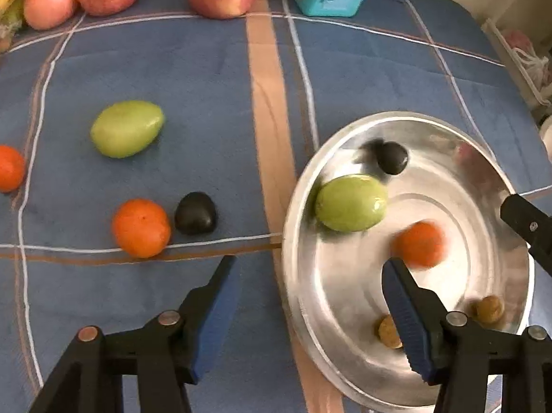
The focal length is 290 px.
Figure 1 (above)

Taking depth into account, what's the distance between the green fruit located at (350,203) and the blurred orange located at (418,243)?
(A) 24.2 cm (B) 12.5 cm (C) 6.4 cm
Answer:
C
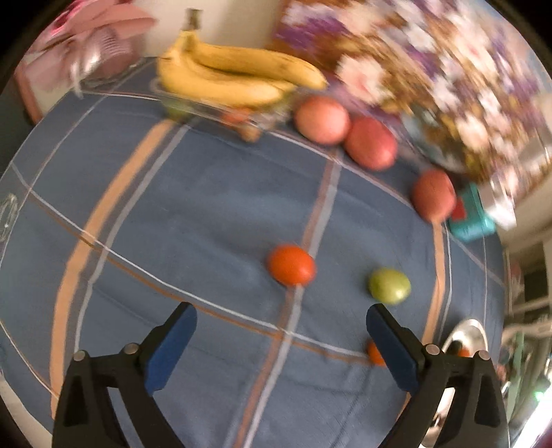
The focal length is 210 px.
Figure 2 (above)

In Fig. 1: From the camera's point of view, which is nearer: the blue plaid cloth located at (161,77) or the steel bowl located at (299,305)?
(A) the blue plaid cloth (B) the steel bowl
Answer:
B
